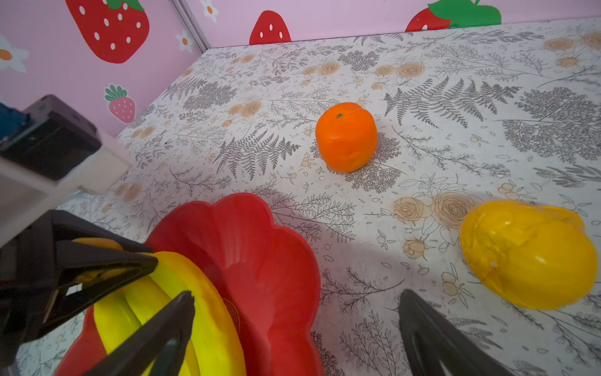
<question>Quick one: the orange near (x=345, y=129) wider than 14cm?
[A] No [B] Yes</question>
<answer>A</answer>
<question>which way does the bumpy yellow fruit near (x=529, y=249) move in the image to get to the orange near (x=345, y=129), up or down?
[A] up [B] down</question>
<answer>A</answer>
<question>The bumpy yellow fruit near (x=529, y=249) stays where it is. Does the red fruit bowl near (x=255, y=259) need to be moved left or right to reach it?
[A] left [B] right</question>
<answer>B</answer>
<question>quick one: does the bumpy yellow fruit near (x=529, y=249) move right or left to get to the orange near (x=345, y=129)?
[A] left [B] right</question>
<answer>A</answer>
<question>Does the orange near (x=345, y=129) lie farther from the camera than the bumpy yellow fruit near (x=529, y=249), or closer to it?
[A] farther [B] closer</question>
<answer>A</answer>
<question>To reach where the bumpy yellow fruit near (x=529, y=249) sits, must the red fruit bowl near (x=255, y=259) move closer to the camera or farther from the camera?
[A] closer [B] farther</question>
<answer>A</answer>
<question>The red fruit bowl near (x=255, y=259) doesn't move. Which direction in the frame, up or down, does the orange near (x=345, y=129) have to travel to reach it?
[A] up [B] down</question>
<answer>B</answer>
